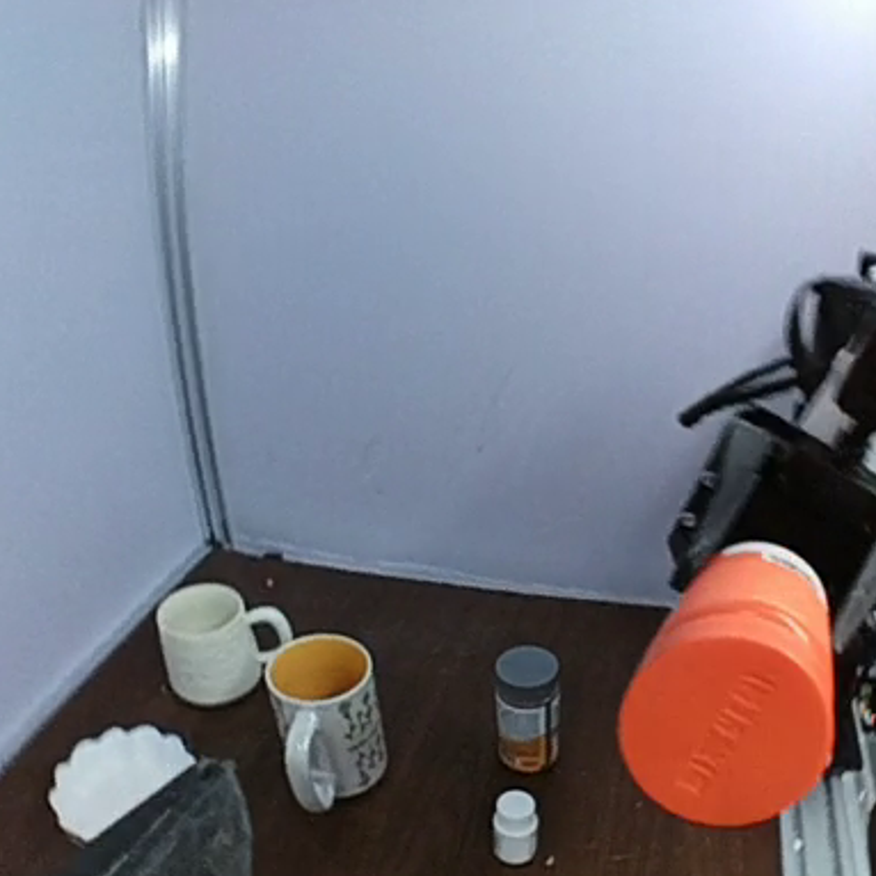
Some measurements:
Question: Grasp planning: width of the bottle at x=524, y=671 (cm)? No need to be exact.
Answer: To fit around the bottle at x=524, y=671, the fingers should spread 5 cm.

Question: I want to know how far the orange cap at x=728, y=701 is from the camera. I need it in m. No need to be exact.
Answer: The orange cap at x=728, y=701 lies at roughly 0.17 m from the camera.

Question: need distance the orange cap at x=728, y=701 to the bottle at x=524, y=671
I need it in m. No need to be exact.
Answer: Between the orange cap at x=728, y=701 and the bottle at x=524, y=671, the distance is 0.46 m.

